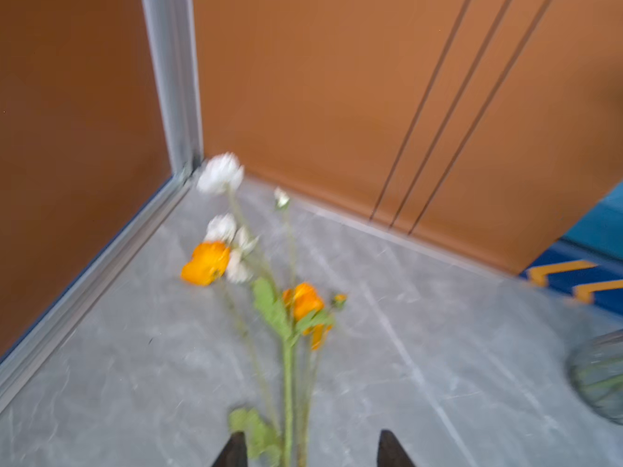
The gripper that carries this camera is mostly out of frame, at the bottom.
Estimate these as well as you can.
The fingertips would draw level with the orange-yellow flower located at x=208, y=265 after a forward move of 11 inches.
Seen from the wrist camera, the orange-yellow flower located at x=208, y=265 is offset from the fingertips by 5 inches left.
